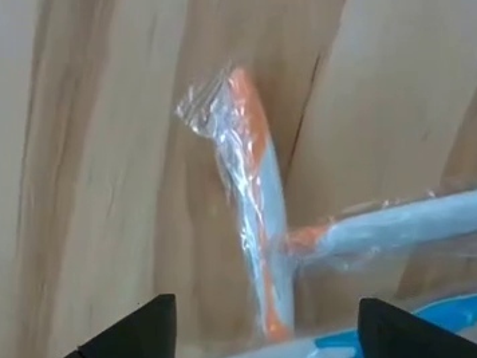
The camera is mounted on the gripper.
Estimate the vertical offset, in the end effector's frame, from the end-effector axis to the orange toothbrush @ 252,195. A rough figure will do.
up by 2 cm
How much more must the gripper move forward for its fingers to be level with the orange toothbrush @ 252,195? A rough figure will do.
4 cm
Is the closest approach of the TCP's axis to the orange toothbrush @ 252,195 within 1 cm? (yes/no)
no
